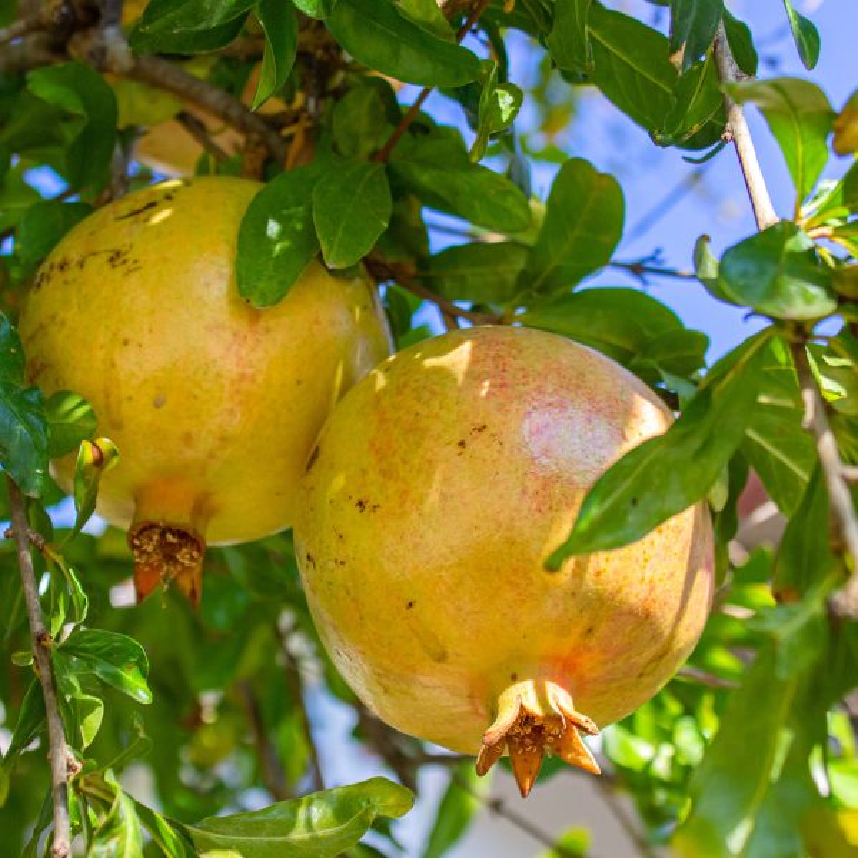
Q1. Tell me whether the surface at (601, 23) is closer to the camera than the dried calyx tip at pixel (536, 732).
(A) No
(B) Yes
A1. A

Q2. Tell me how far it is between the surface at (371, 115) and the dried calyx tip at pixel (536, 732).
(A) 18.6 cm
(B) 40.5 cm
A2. A

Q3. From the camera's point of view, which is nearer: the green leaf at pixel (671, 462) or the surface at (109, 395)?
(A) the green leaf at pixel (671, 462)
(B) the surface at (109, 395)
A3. A

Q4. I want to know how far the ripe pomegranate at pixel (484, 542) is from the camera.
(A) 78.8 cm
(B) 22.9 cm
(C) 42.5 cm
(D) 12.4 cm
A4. C

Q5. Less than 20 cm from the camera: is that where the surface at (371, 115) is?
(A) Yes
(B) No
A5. B

